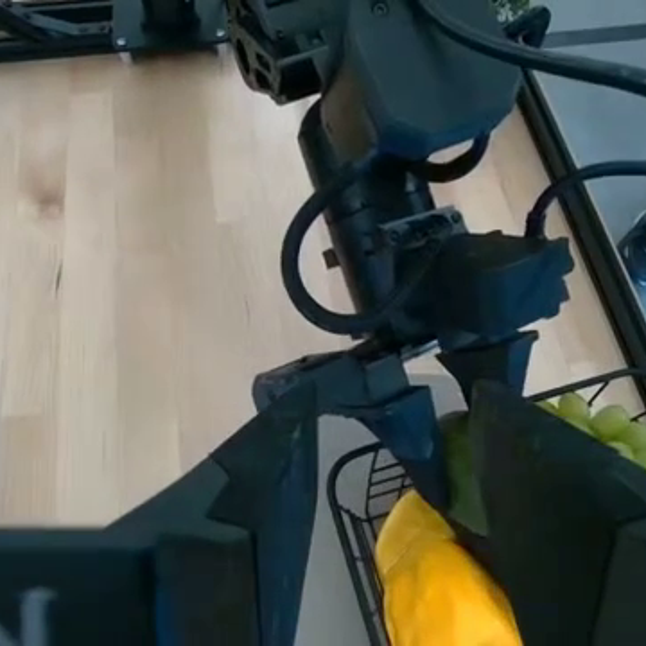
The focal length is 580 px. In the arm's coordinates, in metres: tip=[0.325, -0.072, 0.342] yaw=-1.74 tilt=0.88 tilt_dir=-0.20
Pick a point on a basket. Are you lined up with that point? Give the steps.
Basket: at (370, 483)
Going straight down, the gripper lands at: (322, 588)
Offset right in the picture ~ 0.036 m
Offset up in the picture ~ 0.071 m
Picture right, in the arm's axes = (cos(yaw), sin(yaw)) = (cos(-1.74), sin(-1.74)) = (-0.168, -0.986)
Picture up, in the arm's axes = (-sin(yaw), cos(yaw)) = (0.986, -0.168)
Move = offset right * picture right + offset up * picture up = 0.036 * (-0.168, -0.986) + 0.071 * (0.986, -0.168) = (0.064, -0.047) m
New position = tip + move = (0.325, -0.072) + (0.064, -0.047) = (0.389, -0.119) m
Distance to move = sqrt(0.064**2 + (-0.047)**2) = 0.079 m
Lined up (within 0.02 m)? 0.079 >= 0.02, so no
